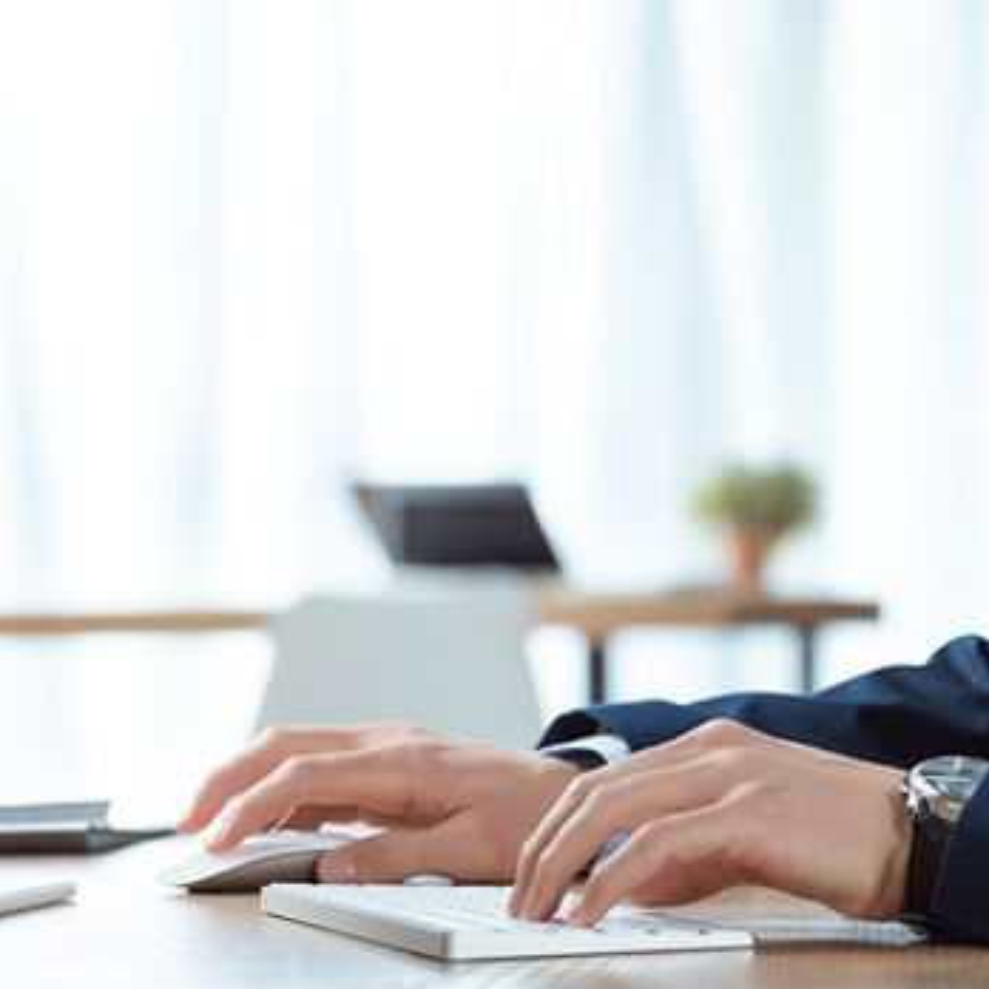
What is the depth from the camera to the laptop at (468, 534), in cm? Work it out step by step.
Edge pixels: (349, 490), (560, 571)
True span across the view ≈ 16.2 cm
Span in pixels = √((560 − 349)² + (571 − 490)²) = 226 px
Focal length ≈ 6140 px
Distance from the camera = focal length × true span / span in pixels = 6140 × 16.2 / 226 = 440.1 cm
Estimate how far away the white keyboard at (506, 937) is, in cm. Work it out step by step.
Edge pixels: (285, 922), (721, 925)
True span across the view ≈ 14.8 cm
Span in pixels = √((721 − 285)² + (925 − 922)²) = 436 px
Distance from the camera = focal length × true span / span in pixels = 6140 × 14.8 / 436 = 208.4 cm
